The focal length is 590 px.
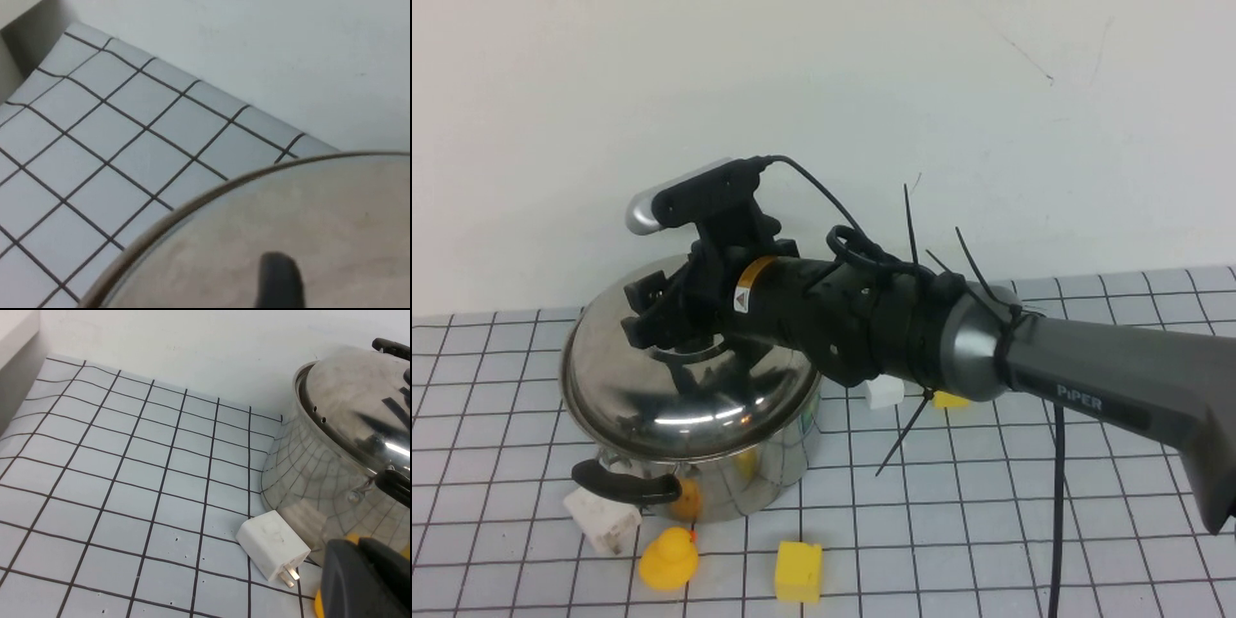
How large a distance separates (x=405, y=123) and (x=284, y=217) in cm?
14.6

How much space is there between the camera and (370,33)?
1.080 feet

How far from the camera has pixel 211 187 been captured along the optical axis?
1.321 ft

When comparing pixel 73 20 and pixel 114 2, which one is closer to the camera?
pixel 114 2

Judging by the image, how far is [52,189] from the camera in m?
0.42

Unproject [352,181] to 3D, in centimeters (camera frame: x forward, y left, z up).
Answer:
(24.9, -6.2, -1.1)

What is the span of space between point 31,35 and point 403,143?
1.370 ft

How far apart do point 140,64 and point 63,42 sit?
86mm

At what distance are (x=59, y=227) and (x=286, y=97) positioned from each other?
0.18m

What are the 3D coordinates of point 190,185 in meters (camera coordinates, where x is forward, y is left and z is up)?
(0.407, 0.010, -0.022)

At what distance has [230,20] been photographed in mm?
400

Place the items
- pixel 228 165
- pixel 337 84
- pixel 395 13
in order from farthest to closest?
pixel 228 165, pixel 337 84, pixel 395 13

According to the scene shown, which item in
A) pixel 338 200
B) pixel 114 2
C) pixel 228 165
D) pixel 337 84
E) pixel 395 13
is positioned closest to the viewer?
pixel 338 200

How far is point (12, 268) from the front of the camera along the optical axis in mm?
379

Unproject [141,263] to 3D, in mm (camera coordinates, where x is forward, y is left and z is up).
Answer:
(224, 24, -41)

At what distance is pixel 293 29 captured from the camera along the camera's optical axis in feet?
1.20

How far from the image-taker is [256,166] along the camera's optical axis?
411 millimetres

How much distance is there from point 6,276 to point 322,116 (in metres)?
0.23

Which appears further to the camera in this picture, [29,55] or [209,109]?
[29,55]

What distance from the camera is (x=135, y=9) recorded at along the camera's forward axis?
470 millimetres

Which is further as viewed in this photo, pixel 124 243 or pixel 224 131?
pixel 224 131

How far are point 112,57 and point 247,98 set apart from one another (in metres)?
0.13

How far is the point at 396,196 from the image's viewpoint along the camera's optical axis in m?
0.25
